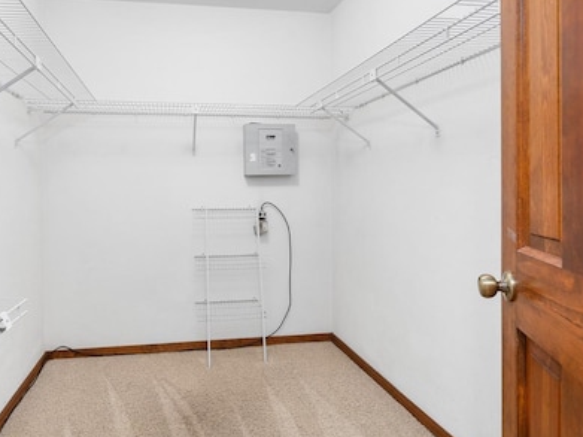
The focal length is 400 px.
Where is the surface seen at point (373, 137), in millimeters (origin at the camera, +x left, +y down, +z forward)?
(-504, -525, 2598)

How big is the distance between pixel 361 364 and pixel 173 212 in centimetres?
166

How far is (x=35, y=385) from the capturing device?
7.51 ft

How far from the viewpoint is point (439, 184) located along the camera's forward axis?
2.02m

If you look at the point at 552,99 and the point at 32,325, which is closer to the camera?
the point at 552,99

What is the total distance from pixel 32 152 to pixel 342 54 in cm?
227

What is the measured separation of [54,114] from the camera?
2.39 m

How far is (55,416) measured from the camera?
2.00 metres

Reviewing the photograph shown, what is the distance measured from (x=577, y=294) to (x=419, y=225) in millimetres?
1439

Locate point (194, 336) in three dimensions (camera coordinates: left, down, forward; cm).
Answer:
(74, 87, 293)

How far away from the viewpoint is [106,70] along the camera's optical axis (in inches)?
102

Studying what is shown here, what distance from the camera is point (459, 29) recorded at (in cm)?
182

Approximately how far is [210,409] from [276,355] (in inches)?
31.3

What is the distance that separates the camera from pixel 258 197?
3.00 metres

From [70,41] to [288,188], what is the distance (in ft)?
6.20

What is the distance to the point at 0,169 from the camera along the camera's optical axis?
189 cm

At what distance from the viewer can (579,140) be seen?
73cm

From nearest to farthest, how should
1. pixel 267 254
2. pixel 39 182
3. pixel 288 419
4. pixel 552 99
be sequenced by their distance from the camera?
pixel 552 99
pixel 288 419
pixel 39 182
pixel 267 254

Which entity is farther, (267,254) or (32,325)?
(267,254)

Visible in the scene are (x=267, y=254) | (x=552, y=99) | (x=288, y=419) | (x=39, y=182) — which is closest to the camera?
(x=552, y=99)

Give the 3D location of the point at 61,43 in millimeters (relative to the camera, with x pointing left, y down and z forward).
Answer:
(1596, -1210, 2479)

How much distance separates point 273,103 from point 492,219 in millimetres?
1802

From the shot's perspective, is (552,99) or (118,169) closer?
(552,99)
